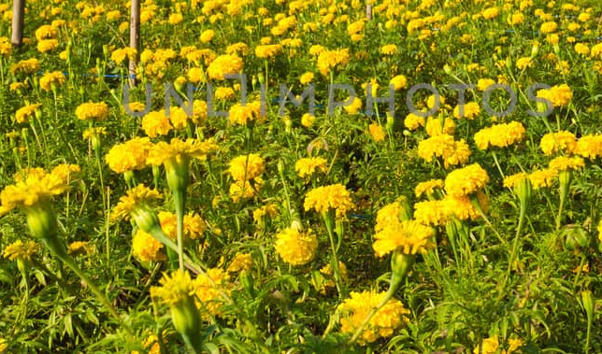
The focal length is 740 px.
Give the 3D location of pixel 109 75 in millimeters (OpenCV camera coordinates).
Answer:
(-1412, -765, 5516)

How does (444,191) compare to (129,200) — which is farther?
(444,191)

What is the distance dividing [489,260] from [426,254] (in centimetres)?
89

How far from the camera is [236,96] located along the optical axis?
182 inches

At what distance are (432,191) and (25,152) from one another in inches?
88.1

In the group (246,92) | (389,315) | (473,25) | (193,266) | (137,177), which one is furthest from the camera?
(473,25)

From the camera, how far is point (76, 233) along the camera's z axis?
10.4 feet

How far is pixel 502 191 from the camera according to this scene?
342 centimetres

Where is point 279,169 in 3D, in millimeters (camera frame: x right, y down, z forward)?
(-88, -37, 3100)

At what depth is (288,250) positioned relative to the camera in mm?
2209

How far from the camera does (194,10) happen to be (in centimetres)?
743

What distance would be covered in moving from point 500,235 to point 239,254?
35.6 inches

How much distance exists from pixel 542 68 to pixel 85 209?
3221 millimetres

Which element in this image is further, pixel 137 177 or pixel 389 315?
pixel 137 177

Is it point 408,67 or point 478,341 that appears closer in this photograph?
point 478,341

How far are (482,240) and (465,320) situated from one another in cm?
80

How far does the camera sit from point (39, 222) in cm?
156

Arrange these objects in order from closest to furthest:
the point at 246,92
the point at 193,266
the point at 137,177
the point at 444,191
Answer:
1. the point at 193,266
2. the point at 444,191
3. the point at 137,177
4. the point at 246,92

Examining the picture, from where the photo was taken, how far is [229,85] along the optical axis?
5110 mm

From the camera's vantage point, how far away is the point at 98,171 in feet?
11.4

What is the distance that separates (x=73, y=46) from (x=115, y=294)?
356 cm

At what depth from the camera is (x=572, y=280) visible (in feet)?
8.43

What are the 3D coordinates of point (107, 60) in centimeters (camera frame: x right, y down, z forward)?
(-146, -89, 562)
